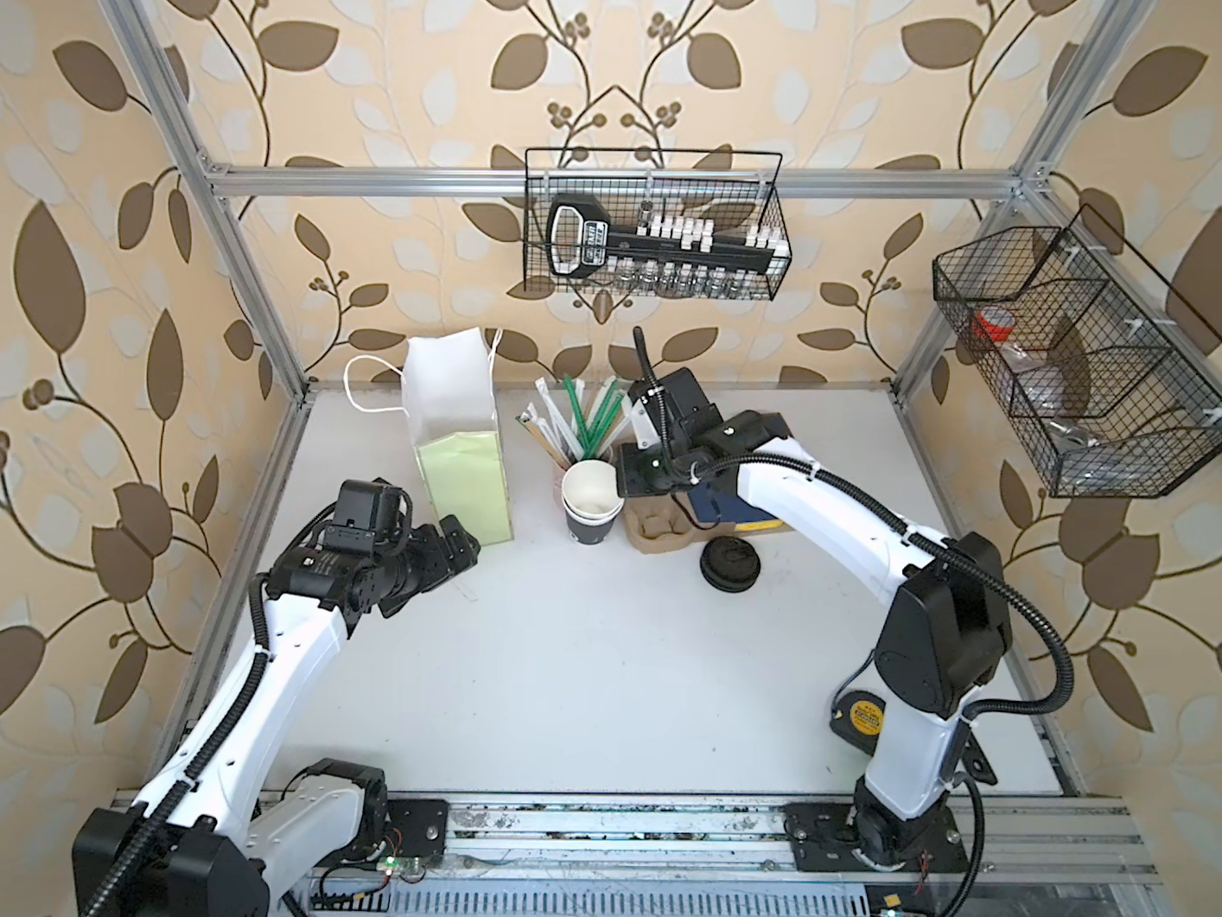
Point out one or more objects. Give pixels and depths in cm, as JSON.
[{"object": "black plastic cup lid", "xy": [728, 563], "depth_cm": 96.3}, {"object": "red item in basket", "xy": [989, 321], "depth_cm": 87.8}, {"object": "black tool in basket", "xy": [582, 243], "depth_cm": 86.1}, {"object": "aluminium base rail", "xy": [450, 857], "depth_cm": 73.9}]
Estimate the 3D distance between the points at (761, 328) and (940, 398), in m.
0.355
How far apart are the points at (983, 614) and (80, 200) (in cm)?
99.7
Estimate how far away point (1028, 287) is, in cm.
89.5
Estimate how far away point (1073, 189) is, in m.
0.858
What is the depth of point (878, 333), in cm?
116.1
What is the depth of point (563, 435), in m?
0.991
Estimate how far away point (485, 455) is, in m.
0.839
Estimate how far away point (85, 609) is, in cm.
73.6
